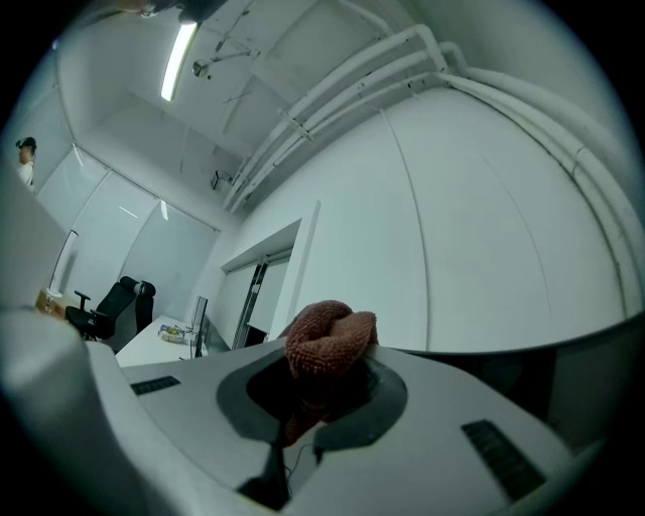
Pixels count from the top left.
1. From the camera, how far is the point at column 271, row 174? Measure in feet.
approx. 6.9 feet
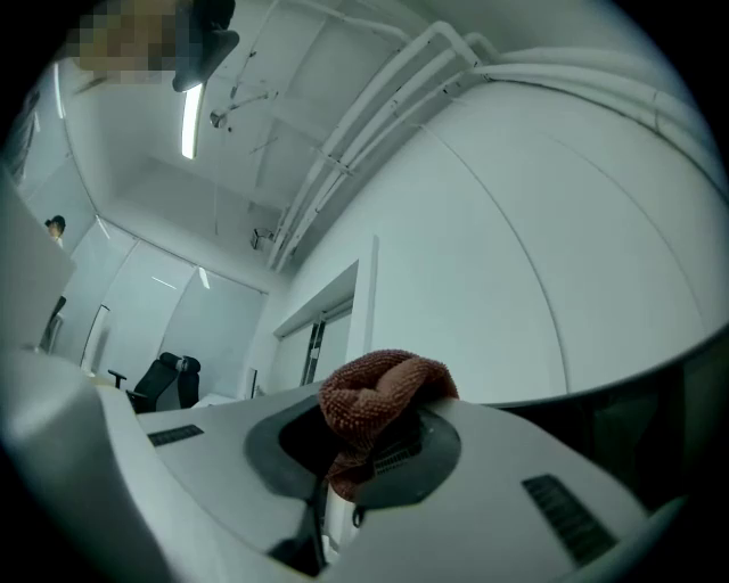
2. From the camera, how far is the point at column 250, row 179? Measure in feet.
approx. 6.9 feet
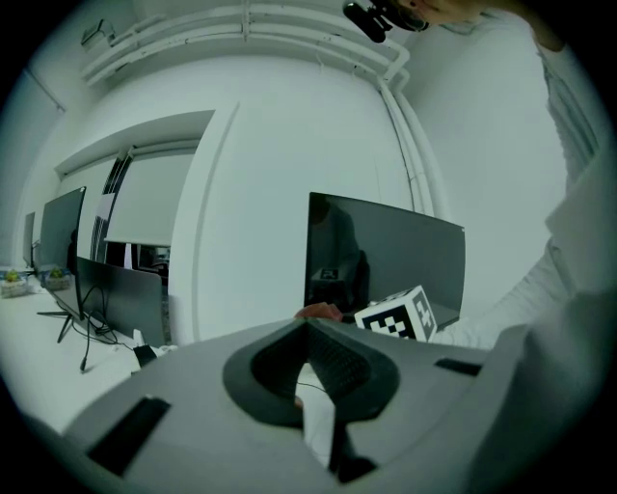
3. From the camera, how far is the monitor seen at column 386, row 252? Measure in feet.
approx. 1.0 feet
